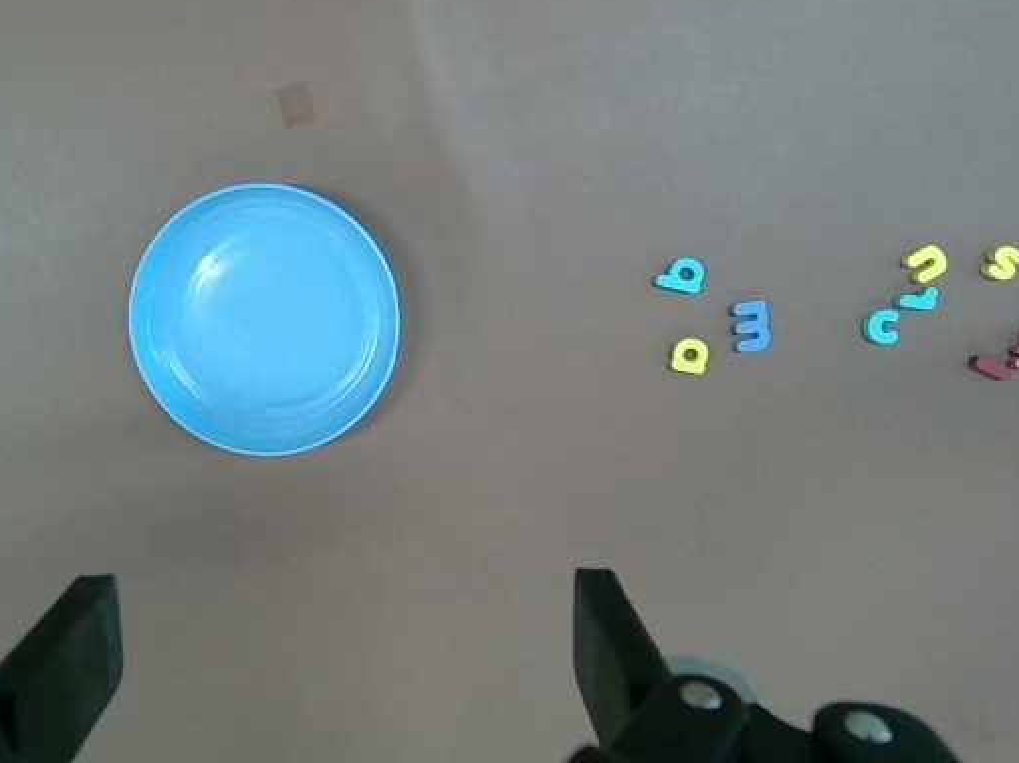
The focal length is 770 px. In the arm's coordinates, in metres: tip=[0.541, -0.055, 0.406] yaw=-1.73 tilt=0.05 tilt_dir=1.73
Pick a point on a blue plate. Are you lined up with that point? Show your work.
Blue plate: at (264, 322)
Going straight down, the gripper lands at: (411, 322)
Gap right in the picture: about -0.110 m
Gap up in the picture: about 0.003 m
Picture right, in the arm's axes = (cos(yaw), sin(yaw)) = (cos(-1.73), sin(-1.73)) = (-0.159, -0.987)
Picture up, in the arm's axes = (-sin(yaw), cos(yaw)) = (0.987, -0.159)
Move = gap right * picture right + gap up * picture up = -0.110 * (-0.159, -0.987) + 0.003 * (0.987, -0.159) = (0.020, 0.108) m
Target = tip + move = (0.541, -0.055) + (0.020, 0.108) = (0.561, 0.053) m
Length of the move = sqrt(0.020^2 + 0.108^2) = 0.110 m
Lined up (within 0.02 m)? 0.110 >= 0.02, so no
